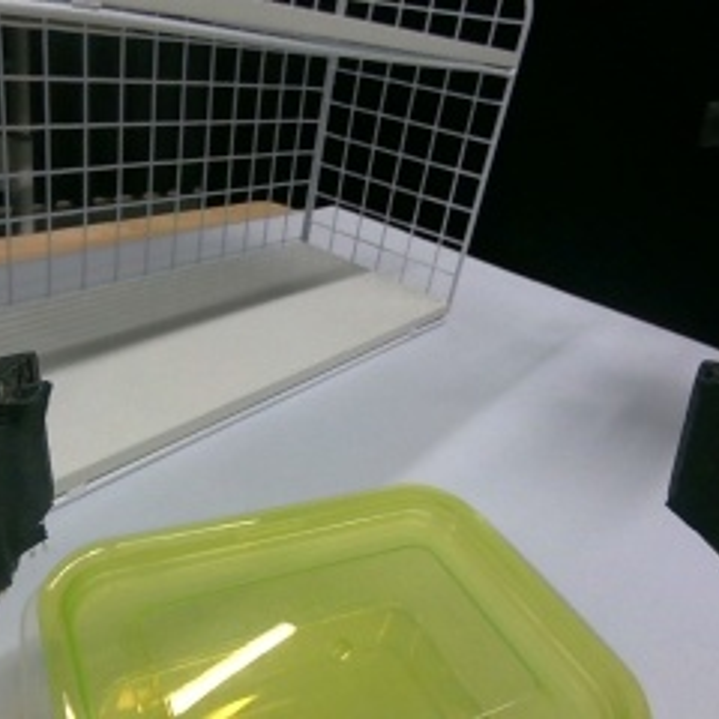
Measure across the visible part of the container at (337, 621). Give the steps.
True size ≈ 18.8 cm
Edge pixels: (37, 602), (564, 602)
Size in pixels = 564 − 37 = 527 px
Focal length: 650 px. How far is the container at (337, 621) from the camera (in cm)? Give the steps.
Depth = focal length × true size / size in pixels = 650 × 18.8 / 527 = 23.2 cm
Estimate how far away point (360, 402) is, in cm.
39.1
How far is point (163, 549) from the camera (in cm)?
24.5
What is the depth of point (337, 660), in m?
0.227
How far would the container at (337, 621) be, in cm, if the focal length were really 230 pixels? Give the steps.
Depth = focal length × true size / size in pixels = 230 × 18.8 / 527 = 8.2 cm
